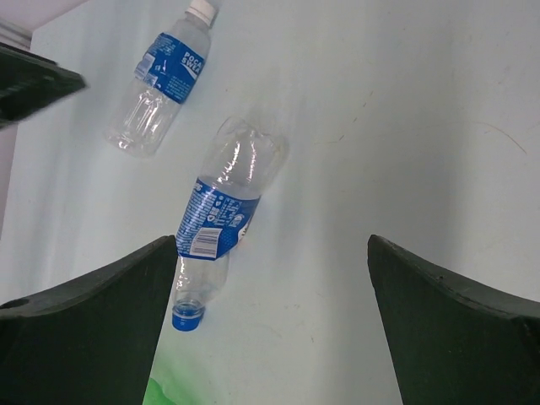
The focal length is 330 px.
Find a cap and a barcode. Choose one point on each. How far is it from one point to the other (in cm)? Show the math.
Cap: at (186, 320), depth ≈ 35.2 cm
Barcode: at (205, 242), depth ≈ 32.2 cm
Offset across the image ≈ 9.1 cm
Depth offset = 35.2 - 32.2 = 3.0 cm
Total distance = √(offset across the image² + depth offset²) = √(9.1² + 3.0²) = 9.6 cm
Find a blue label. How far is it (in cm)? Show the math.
Position in the image: (170, 67)
Edge pixels: (157, 88), (184, 44)
Size in the image = √((184 - 157)² + (88 - 44)²) = 52 px
Actual size ≈ 6.1 cm
Depth = focal length · actual size / size in the image = 330 · 6.1 / 52 = 38.7 cm
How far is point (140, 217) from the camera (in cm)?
45.0
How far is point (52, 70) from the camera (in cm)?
29.2
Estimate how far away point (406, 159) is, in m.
0.27
